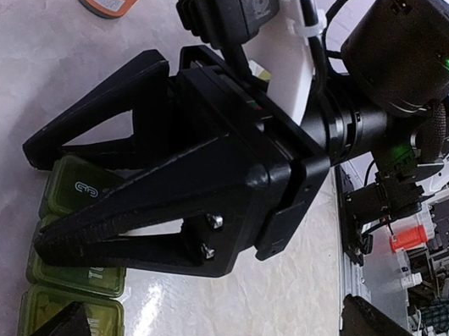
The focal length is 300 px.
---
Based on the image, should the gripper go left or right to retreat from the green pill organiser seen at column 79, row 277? right
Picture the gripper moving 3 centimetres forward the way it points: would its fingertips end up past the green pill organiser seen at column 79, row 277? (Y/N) Y
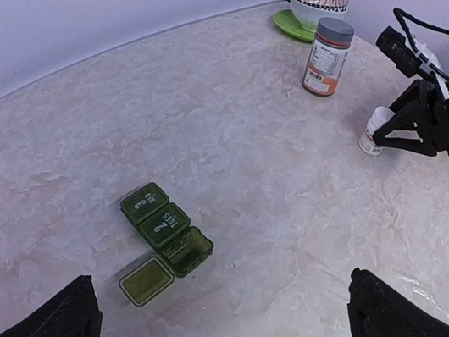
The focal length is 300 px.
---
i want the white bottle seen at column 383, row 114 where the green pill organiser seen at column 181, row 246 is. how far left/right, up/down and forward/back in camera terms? 23.2 centimetres to the left, 12.2 centimetres down, 8.6 centimetres back
